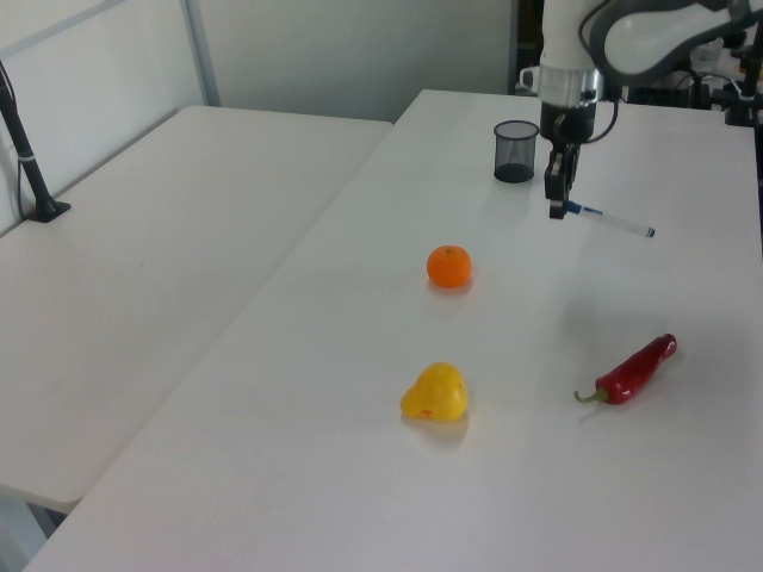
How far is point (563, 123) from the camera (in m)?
0.998
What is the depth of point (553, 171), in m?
1.014
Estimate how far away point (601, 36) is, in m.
0.847
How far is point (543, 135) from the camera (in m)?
1.030
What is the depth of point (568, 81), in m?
0.961
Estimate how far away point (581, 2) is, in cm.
91.0
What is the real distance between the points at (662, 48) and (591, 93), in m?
0.148
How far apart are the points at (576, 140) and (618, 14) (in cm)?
20.9
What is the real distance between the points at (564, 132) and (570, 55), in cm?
10.6
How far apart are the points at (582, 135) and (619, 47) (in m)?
0.186
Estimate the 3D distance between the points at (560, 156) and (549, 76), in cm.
11.3
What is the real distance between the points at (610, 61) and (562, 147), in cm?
18.1
